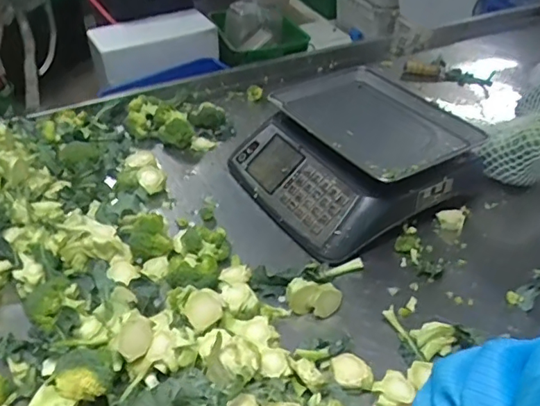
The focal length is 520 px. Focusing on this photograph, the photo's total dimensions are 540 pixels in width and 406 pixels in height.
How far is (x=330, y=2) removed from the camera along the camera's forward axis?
2717mm

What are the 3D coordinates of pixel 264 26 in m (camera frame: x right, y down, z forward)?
(-0.027, -0.795, 2.358)

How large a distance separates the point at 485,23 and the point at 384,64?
31.0 cm

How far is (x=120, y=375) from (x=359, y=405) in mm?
285

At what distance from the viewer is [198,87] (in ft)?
3.748

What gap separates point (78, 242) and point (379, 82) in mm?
597

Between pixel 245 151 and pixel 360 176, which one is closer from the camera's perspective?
pixel 360 176

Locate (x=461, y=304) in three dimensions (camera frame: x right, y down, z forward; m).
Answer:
(0.265, 0.140, 0.723)

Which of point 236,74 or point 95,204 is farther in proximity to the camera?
point 236,74

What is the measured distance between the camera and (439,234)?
2.750 ft

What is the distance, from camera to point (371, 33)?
108.18 inches

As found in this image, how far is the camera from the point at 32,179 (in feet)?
2.865

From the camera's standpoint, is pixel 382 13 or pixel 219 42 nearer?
pixel 219 42

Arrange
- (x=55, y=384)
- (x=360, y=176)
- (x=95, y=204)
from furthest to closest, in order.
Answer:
1. (x=95, y=204)
2. (x=360, y=176)
3. (x=55, y=384)

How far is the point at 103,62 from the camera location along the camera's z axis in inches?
83.97

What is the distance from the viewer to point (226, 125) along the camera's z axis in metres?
1.051

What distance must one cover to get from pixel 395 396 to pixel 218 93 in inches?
31.43

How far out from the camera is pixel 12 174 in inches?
32.87

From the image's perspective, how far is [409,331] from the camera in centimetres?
67.9

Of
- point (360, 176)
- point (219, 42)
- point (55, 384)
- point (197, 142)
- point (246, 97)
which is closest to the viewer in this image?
point (55, 384)

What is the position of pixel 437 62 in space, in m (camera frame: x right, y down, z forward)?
(0.390, -0.327, 1.217)

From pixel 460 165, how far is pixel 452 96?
39.2cm

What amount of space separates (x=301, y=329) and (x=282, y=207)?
215mm
